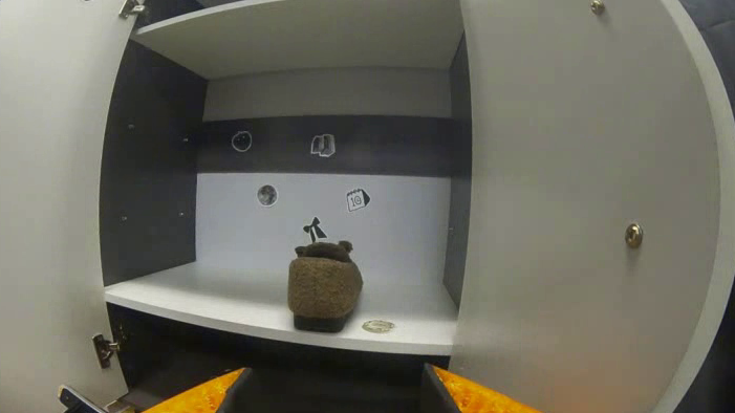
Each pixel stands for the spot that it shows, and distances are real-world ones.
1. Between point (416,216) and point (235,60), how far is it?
about 0.467 meters
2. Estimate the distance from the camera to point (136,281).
about 0.413 meters
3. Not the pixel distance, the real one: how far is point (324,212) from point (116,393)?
about 0.497 meters
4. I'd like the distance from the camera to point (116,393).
about 0.313 meters
